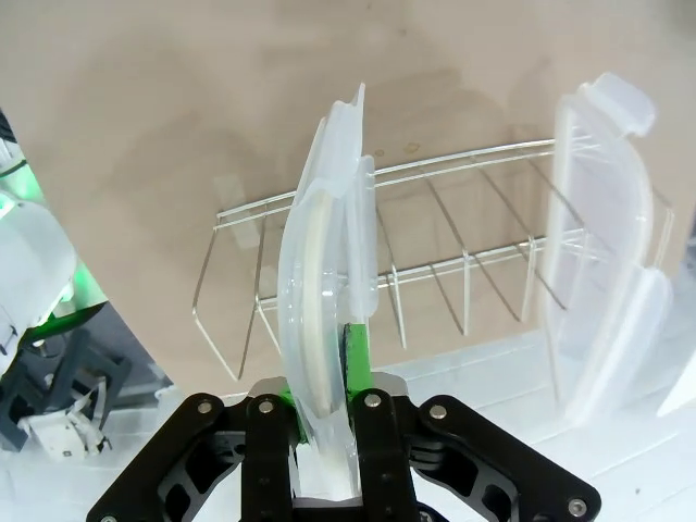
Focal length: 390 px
which of pixel (146, 459) and pixel (95, 253) does the camera see from farther away
Format: JSON
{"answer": "pixel (95, 253)"}
What depth would a depth sensor at the camera report for pixel (413, 235) (cm)? Format: JSON
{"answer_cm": 30.2}
Verify: pixel (99, 433) has smaller depth from the camera than pixel (432, 17). Format: JSON
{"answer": false}
Work out how far pixel (62, 88) is from the camera's viewpoint. Answer in cm. Format: JSON
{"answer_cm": 20.3}
For this image, determine the depth of pixel (213, 243). Answer in cm. Format: JSON
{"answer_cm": 29.2}
Please give distance of pixel (95, 253) from pixel (146, 459). Answer in cm. Format: JSON
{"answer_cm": 26.8}
